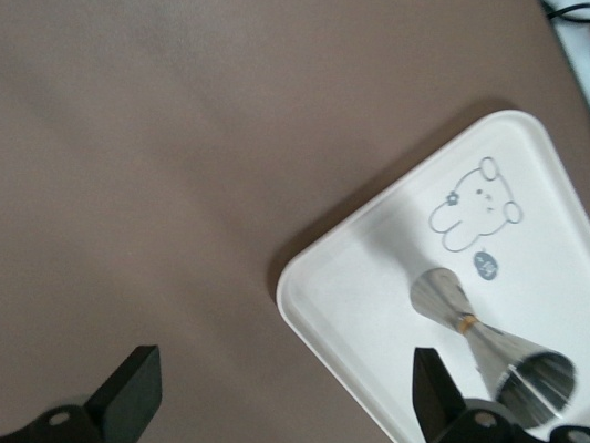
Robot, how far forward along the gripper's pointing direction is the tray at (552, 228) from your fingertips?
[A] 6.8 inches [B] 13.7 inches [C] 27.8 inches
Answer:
[A] 6.8 inches
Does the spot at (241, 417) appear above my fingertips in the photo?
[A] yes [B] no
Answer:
[B] no
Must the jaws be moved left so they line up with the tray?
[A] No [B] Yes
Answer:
[A] No
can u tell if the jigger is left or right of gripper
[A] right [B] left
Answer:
[A] right
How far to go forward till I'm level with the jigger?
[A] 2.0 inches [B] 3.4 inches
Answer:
[B] 3.4 inches
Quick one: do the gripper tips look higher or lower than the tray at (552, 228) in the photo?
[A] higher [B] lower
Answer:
[B] lower
